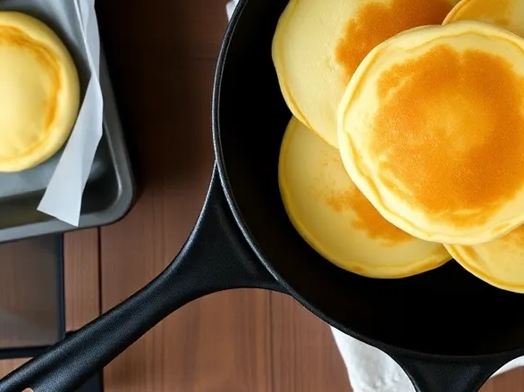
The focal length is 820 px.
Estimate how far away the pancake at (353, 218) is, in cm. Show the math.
Edge pixels: (288, 123), (443, 265)
Physical size: about 12.2 cm
Size in the image = sqrt((443 - 288)^2 + (265 - 123)^2) = 210 px
Distance = focal length * physical size / size in the image = 820 * 12.2 / 210 = 47.6 cm
